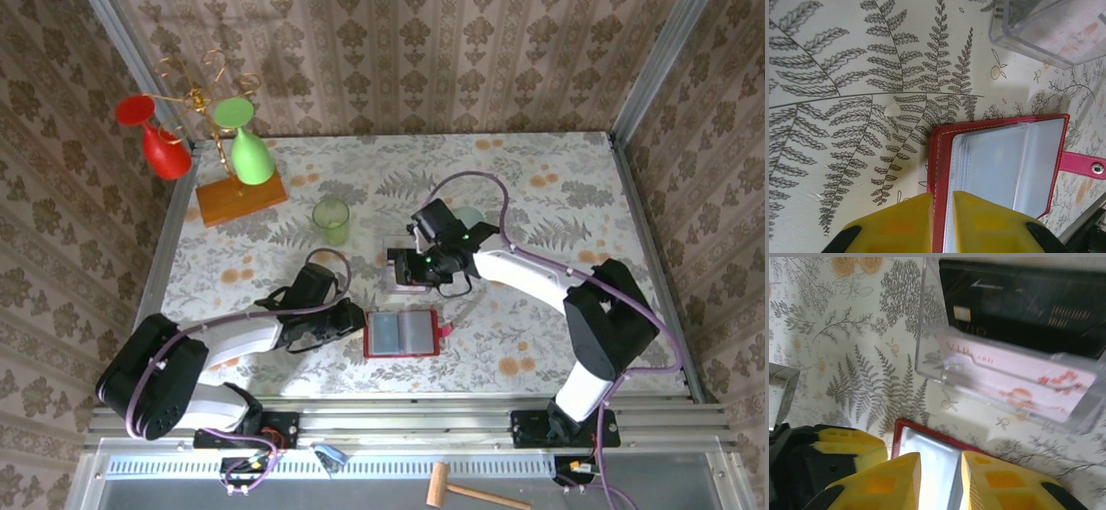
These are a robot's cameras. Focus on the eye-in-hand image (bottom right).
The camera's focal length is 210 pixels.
(1) camera to point (1054, 382) distance pls
Use inches. Number only.
Solution: 4.2
(2) Compute the norm of the vector from point (876, 324) to point (1006, 361). Use inches. Number only.
Solution: 5.8
(3) What is the distance between the camera and point (919, 318)? Use inches. Number only.
Solution: 7.2
(4) depth from camera for point (1001, 341)
Use inches. Number only.
Solution: 4.8
(5) What's the distance to point (990, 410) from the camera position? Use inches. Number only.
Solution: 6.5
(6) Tell me the distance from the viewpoint to point (876, 324). Use inches. Number only.
Solution: 8.2
(7) Estimate the distance between the camera and point (1006, 361). Use inches. Number only.
Solution: 4.4
(8) how about point (797, 447), is it farther than 9 in from the camera
Yes or no?
Solution: No
